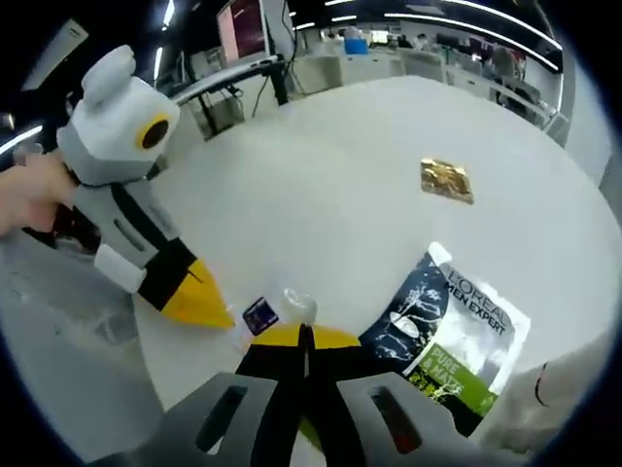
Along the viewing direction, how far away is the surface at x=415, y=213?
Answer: About 16.8 cm from the camera.
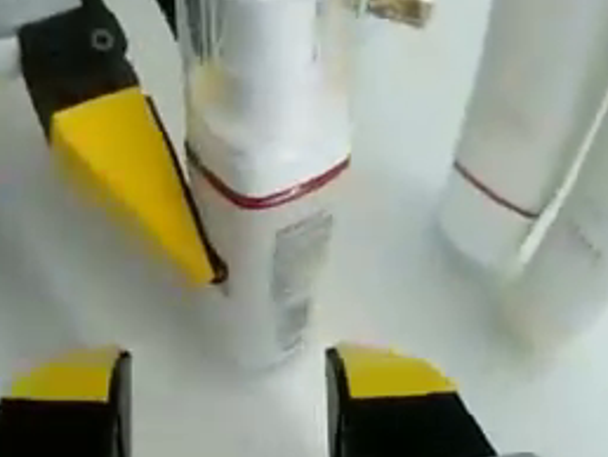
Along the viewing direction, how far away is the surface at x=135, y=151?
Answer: About 10.1 cm from the camera.
